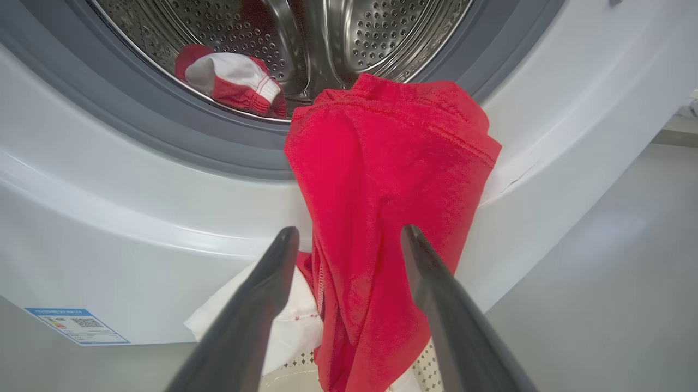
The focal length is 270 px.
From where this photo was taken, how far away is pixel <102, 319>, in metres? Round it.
0.30 metres
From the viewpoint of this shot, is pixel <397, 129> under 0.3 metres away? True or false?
true
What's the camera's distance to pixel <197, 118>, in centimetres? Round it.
20 centimetres
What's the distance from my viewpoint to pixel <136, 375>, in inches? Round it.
14 inches
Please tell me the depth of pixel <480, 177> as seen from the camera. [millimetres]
181 millimetres
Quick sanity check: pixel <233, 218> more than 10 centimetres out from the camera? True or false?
true
